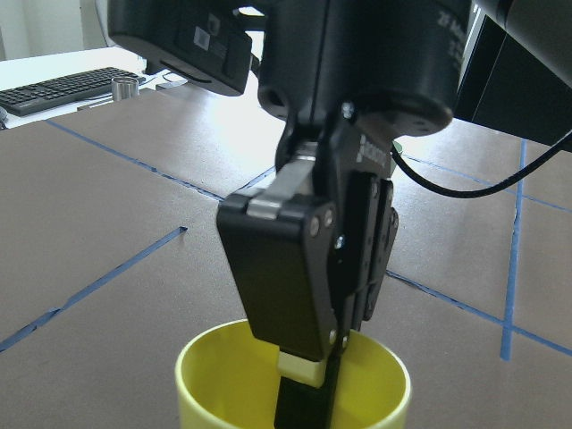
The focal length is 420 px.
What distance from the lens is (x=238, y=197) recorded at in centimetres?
13.5

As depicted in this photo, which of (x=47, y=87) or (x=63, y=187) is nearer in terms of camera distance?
(x=63, y=187)

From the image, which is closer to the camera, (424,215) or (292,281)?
(292,281)

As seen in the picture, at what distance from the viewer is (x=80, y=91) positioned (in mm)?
1099

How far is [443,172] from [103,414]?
28.11 inches

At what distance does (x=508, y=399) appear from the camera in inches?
15.32

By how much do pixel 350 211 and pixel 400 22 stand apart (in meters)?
0.07

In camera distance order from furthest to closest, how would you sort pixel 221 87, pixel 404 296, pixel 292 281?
pixel 404 296 > pixel 221 87 > pixel 292 281

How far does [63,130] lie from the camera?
0.72 metres

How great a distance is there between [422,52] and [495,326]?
1.395 ft

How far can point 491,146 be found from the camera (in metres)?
1.01

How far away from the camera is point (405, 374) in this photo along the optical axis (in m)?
0.15

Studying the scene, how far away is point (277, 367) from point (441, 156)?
0.83 meters

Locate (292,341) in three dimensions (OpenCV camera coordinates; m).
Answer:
(0.002, 0.043, 0.144)

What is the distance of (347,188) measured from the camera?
0.505 feet

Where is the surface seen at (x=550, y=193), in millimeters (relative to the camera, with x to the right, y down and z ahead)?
(522, -46, 818)

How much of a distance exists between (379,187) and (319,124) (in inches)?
1.58

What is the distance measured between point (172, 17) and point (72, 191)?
482 millimetres

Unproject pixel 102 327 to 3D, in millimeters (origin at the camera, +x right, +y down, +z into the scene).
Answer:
(-172, 103, 388)

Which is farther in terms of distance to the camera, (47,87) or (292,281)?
(47,87)

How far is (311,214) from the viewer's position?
0.12 m

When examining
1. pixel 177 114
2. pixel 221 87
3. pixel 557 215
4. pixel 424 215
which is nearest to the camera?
pixel 221 87

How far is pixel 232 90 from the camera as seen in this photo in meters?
0.20
